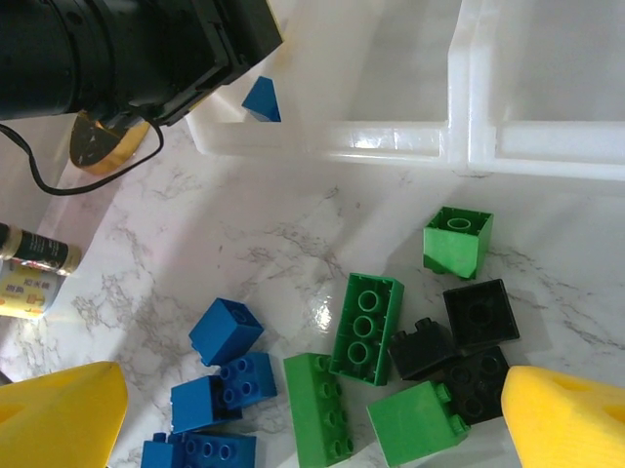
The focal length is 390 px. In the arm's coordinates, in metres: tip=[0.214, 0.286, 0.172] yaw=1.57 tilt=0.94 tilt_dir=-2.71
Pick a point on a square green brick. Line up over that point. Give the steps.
Square green brick: at (456, 238)
Going straight down, the gripper lands at: (443, 391)
Error right in the image ≈ 0.018 m
Error up in the image ≈ 0.079 m
Image right, in the arm's axes = (cos(yaw), sin(yaw)) = (cos(1.57), sin(1.57)) = (0.001, 1.000)
Image up, in the arm's axes = (-sin(yaw), cos(yaw)) = (-1.000, 0.001)
Move = error right × image right + error up × image up = 0.018 × (0.001, 1.000) + 0.079 × (-1.000, 0.001) = (-0.079, 0.018) m
Target = tip + move = (0.214, 0.286) + (-0.079, 0.018) = (0.135, 0.304) m
Length of the move = √((-0.079)² + 0.018²) = 0.081 m
Lined up to begin with (within 0.02 m)? 0.081 ≥ 0.02, so no
